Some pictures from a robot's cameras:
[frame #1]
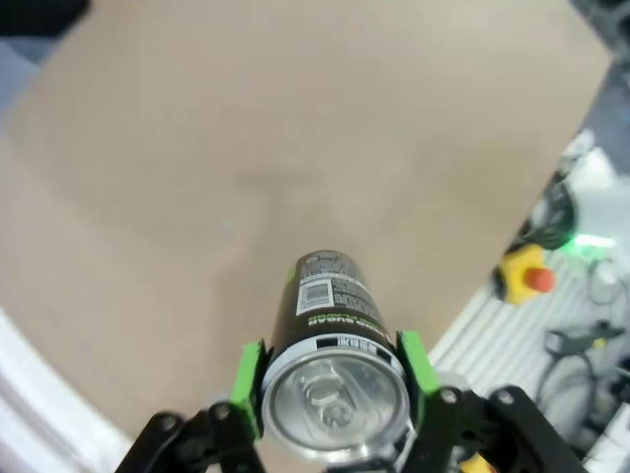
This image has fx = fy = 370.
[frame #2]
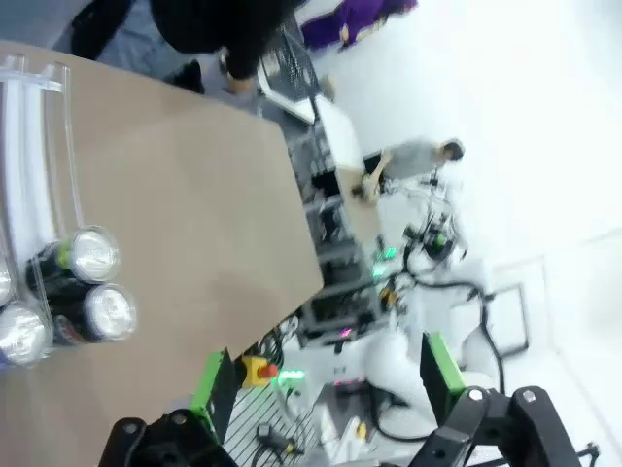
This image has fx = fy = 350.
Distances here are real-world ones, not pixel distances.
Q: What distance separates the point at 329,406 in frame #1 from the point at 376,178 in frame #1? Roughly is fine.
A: about 31 cm
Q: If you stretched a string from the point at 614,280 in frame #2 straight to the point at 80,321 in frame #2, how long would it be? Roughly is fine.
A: about 486 cm
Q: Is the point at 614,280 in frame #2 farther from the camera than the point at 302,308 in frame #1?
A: yes
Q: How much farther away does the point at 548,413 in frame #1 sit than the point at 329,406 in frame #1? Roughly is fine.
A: about 46 cm
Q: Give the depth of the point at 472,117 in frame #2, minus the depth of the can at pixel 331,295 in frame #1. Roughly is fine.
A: 361 cm
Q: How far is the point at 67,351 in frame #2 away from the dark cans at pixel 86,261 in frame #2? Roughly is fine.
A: about 18 cm
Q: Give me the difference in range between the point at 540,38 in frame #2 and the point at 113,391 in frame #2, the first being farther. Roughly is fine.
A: about 286 cm
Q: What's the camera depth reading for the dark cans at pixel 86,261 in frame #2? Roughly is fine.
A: about 28 cm
